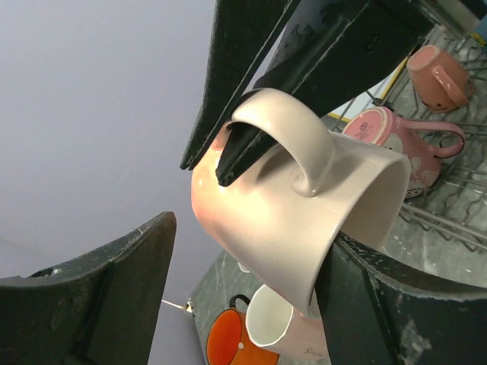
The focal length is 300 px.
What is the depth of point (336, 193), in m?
0.11
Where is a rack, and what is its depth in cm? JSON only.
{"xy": [449, 213], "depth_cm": 37.9}
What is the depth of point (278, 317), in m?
0.42
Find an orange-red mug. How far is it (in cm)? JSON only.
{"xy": [239, 350], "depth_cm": 42.1}
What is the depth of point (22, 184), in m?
0.59
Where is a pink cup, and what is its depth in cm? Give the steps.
Location: (377, 127)
Opposite edges: (379, 107), (440, 170)
Size in the image = √((440 - 379)² + (170 - 107)²) = 88 px
Physical size ≈ 12.1 cm
Depth = focal length · physical size / size in the image = 300 · 12.1 / 88 = 41.2 cm
